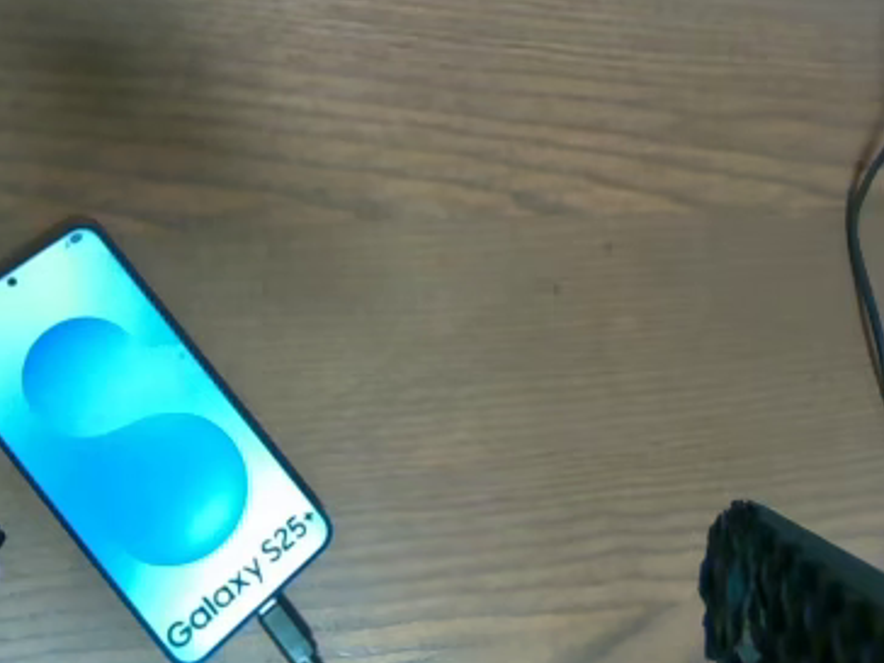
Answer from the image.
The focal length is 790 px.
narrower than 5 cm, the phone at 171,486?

no

